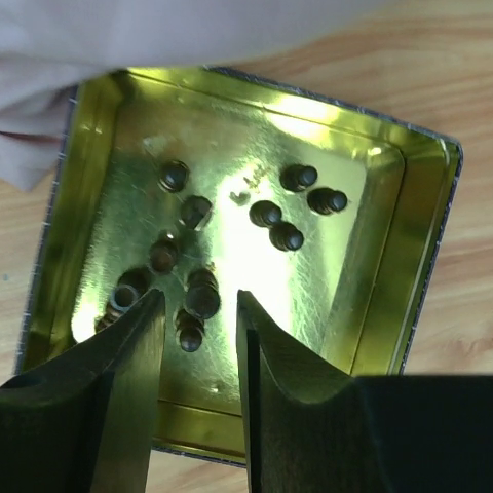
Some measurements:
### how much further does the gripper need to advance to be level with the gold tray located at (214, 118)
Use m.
Around 0.123m

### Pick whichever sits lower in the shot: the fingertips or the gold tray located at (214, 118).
The fingertips

